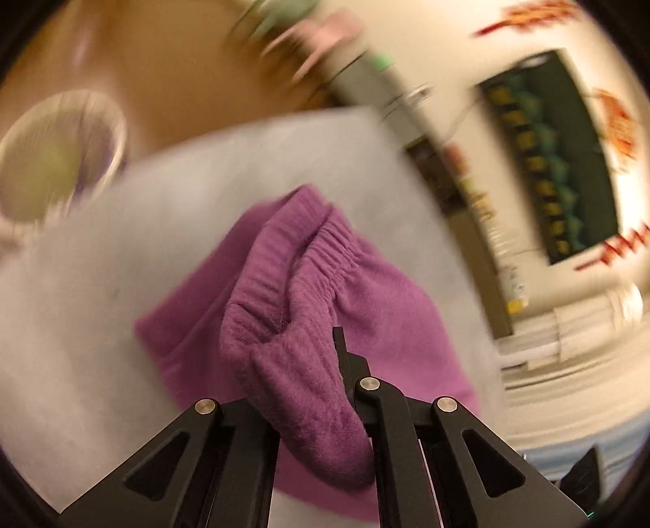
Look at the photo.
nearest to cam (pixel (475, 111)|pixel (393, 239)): pixel (393, 239)
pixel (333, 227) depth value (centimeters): 15.1
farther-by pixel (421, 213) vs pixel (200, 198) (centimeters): 29.3
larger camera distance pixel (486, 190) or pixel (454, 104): pixel (486, 190)
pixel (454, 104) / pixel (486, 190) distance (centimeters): 62.2
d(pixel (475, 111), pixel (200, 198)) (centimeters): 169.6
